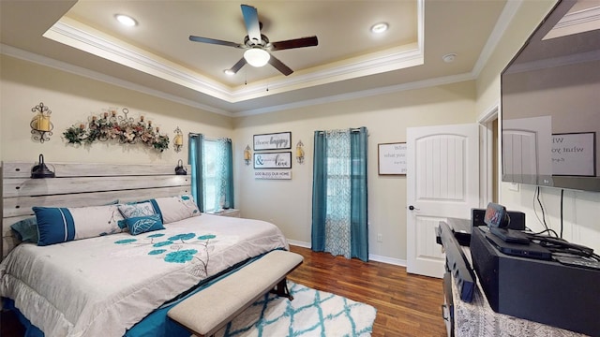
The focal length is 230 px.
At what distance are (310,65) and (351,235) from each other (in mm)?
2586

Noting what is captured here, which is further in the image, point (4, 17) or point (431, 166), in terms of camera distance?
point (431, 166)

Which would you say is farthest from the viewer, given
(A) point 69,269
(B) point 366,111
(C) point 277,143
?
(C) point 277,143

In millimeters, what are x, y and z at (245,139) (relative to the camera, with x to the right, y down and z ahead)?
(-1119, -602, 4605)

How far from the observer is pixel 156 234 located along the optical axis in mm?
2465

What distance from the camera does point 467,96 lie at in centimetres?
288

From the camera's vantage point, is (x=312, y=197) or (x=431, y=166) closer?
(x=431, y=166)

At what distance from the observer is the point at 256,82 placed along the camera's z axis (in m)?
3.75

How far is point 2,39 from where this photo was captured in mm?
2111

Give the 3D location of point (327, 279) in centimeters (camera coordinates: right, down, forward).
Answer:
(35, 139, 282)

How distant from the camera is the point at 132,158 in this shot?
3.20 metres

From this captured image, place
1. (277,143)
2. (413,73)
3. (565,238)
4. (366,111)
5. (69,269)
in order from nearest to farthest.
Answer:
(565,238)
(69,269)
(413,73)
(366,111)
(277,143)

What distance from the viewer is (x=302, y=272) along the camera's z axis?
3.00m

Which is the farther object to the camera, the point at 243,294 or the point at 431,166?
the point at 431,166

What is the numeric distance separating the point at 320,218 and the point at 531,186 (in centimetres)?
265

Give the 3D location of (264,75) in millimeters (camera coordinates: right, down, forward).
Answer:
(-545, -1446, 3500)

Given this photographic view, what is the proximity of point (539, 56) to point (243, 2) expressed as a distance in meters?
2.12

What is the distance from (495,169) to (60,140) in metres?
5.04

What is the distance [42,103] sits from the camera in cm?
244

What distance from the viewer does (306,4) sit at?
6.67 feet

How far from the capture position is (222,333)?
1907 mm

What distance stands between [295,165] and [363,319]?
2561mm

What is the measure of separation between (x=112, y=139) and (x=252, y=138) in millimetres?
2175
